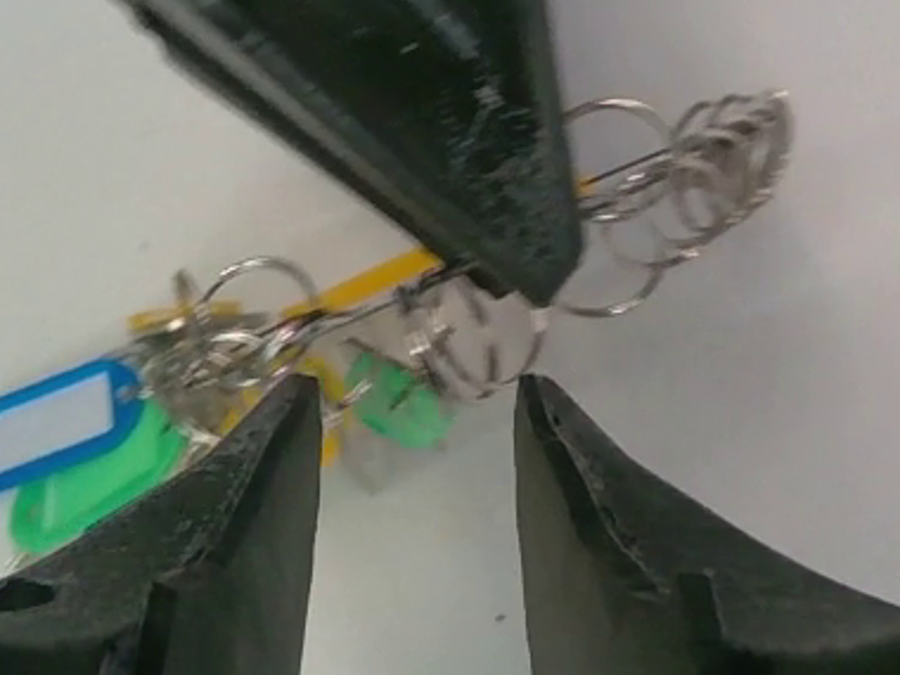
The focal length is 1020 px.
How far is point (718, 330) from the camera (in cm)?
27.7
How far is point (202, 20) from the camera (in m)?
0.14
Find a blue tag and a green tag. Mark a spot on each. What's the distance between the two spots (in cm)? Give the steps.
Blue tag: at (60, 420), depth ≈ 22.9 cm
Green tag: at (74, 496), depth ≈ 22.3 cm
Gap across the image ≈ 1.7 cm
Depth gap = 22.9 − 22.3 = 0.6 cm
Distance = √(gap across the image² + depth gap²) = √(1.7² + 0.6²) = 1.8 cm
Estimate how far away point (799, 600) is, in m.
0.07
